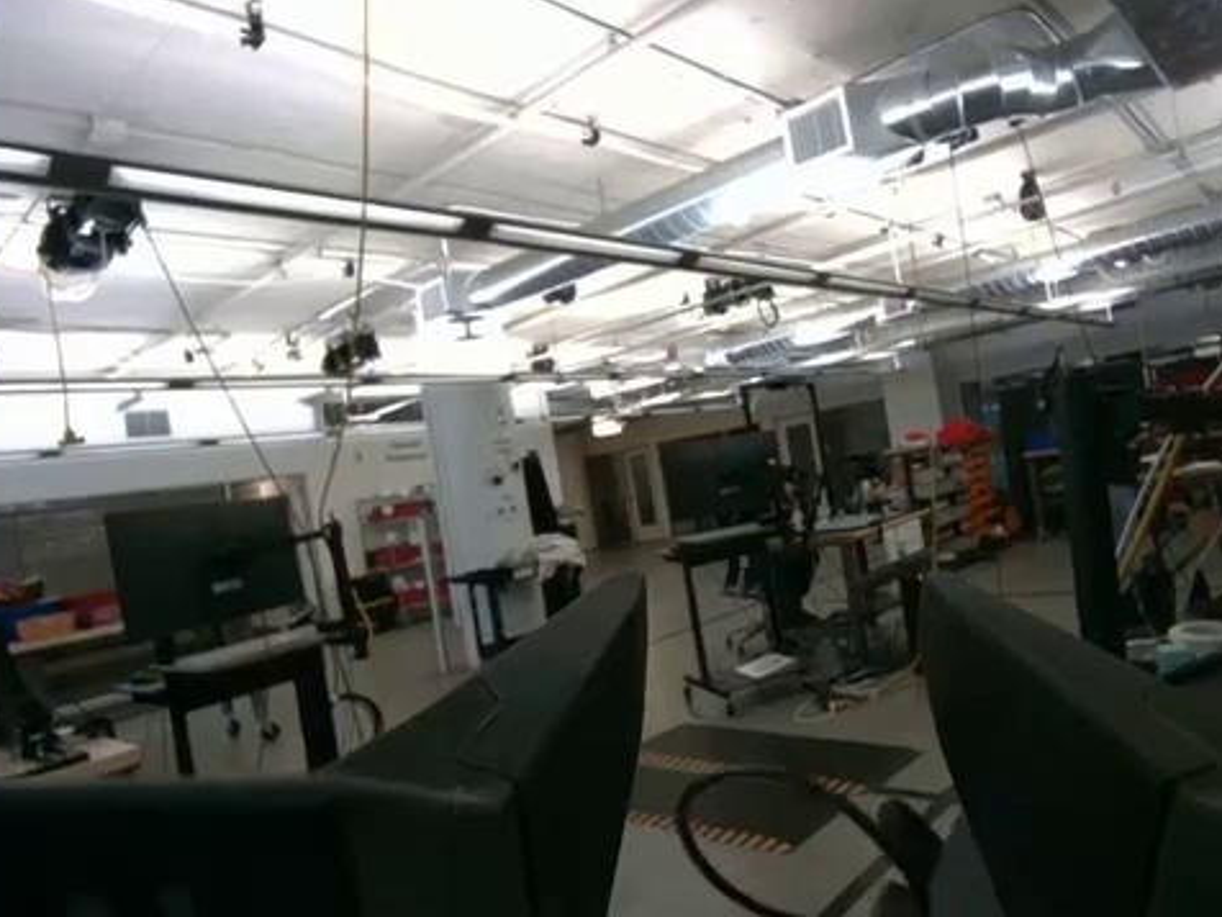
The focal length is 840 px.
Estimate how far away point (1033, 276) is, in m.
5.317
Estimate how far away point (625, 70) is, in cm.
337.9
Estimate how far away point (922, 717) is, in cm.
374.5
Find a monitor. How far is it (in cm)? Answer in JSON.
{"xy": [204, 556], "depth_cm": 277.5}
